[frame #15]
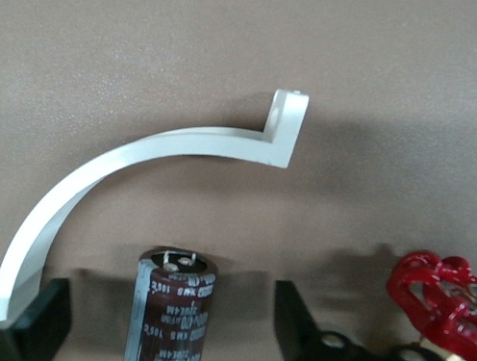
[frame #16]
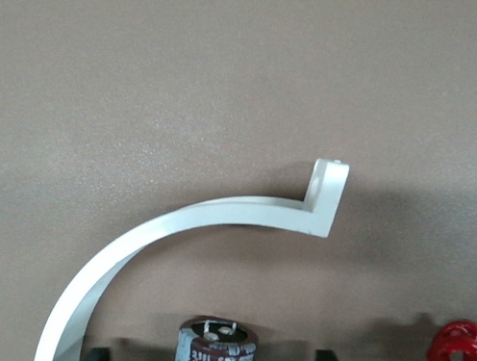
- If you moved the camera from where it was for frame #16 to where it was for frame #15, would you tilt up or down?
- Down.
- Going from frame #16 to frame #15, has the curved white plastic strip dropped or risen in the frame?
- Risen.
